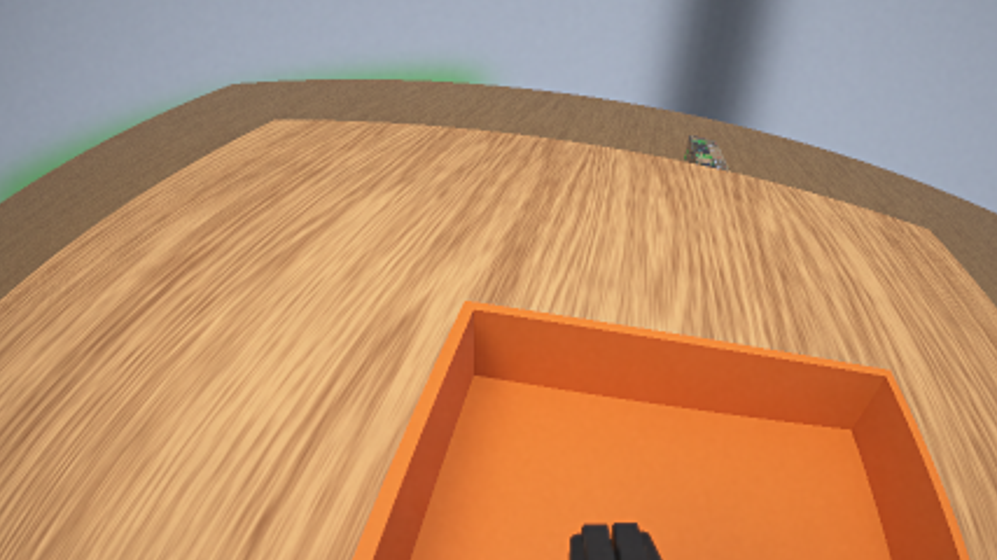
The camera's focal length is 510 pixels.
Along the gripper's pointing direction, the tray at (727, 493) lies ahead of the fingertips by 9.5cm.
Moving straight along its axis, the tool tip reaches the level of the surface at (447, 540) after 6.8cm.
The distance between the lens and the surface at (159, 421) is 18.6cm.
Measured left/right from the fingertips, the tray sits 6.0cm right.
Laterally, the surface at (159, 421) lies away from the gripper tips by 19.9cm left.
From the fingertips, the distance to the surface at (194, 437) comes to 19.5cm.
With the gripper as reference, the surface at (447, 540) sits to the left.
